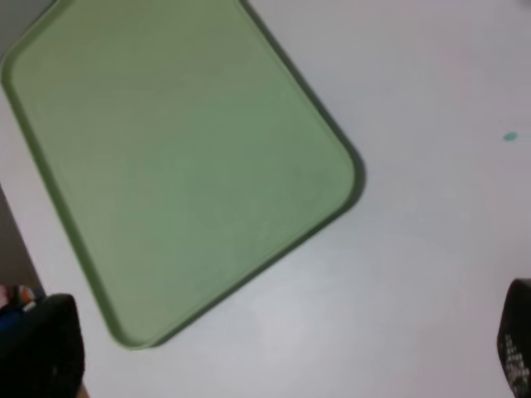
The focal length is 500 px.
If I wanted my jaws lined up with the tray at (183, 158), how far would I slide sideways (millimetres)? Left by 82 mm.
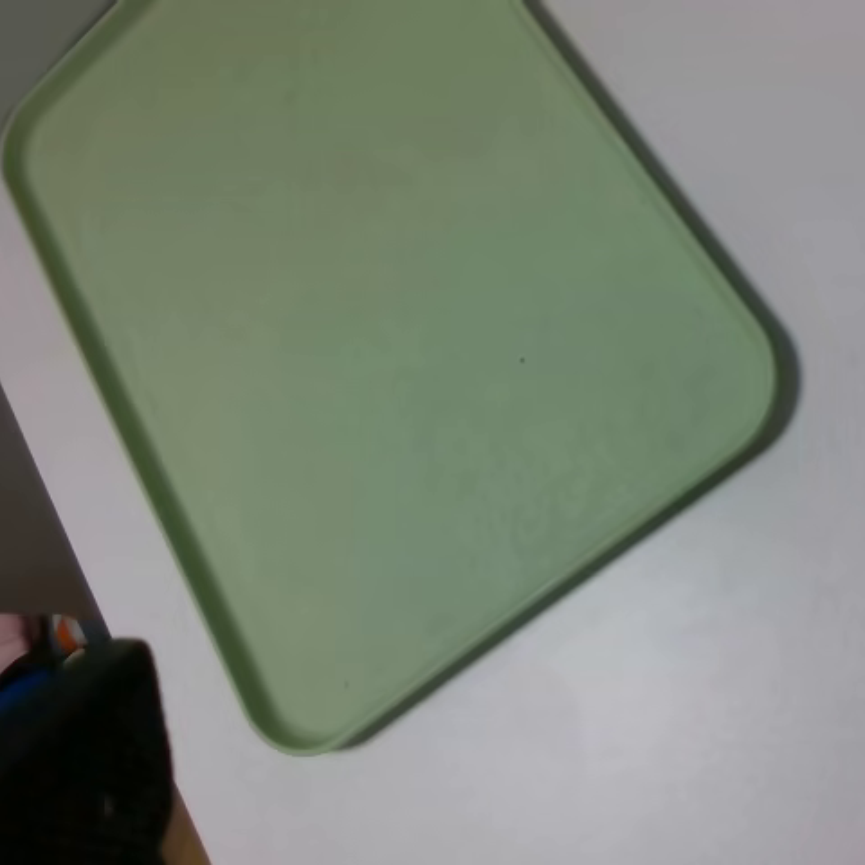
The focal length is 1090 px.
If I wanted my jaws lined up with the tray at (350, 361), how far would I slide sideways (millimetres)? Left by 100 mm.
